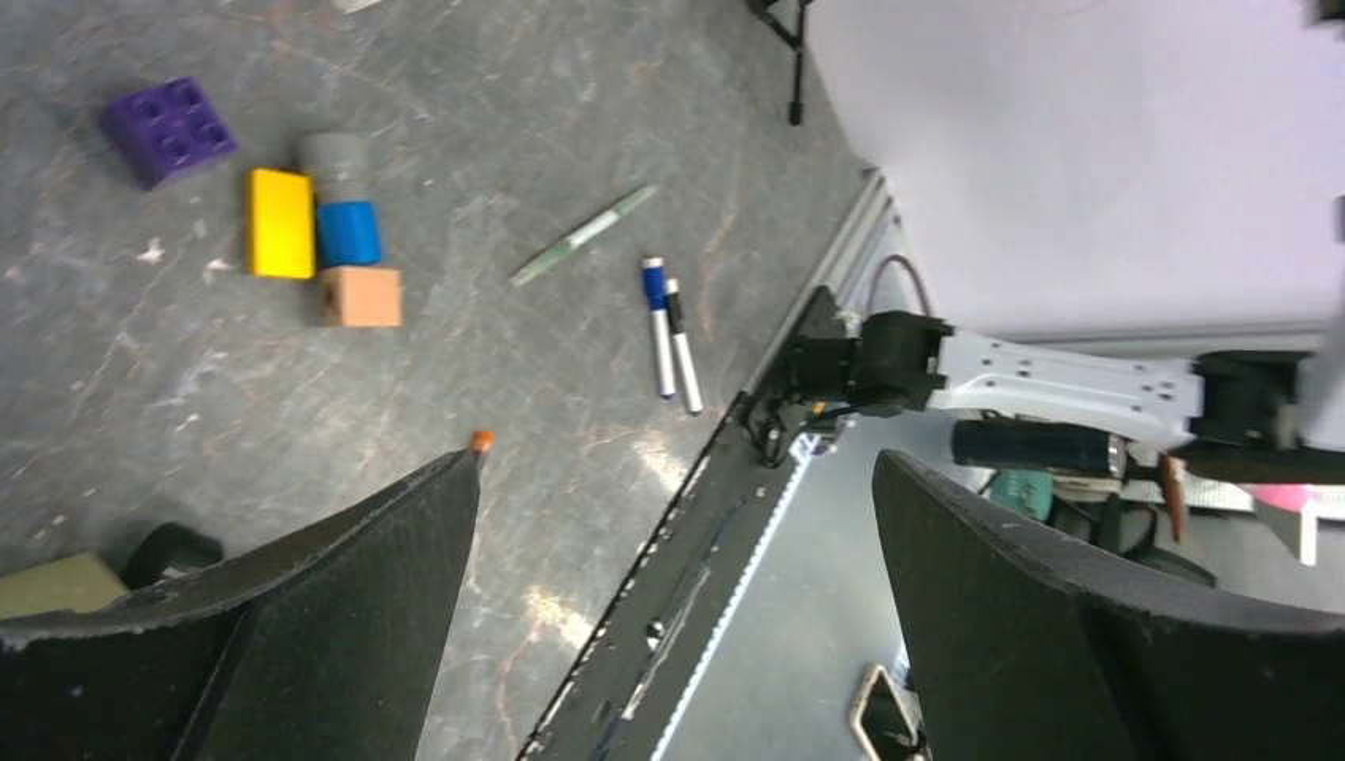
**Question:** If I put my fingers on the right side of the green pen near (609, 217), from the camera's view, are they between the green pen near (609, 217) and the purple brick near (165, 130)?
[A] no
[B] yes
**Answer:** A

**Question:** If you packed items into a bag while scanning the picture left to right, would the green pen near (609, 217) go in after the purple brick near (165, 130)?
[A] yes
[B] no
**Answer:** A

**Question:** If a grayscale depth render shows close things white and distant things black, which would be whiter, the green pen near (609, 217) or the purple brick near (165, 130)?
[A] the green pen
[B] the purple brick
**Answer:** B

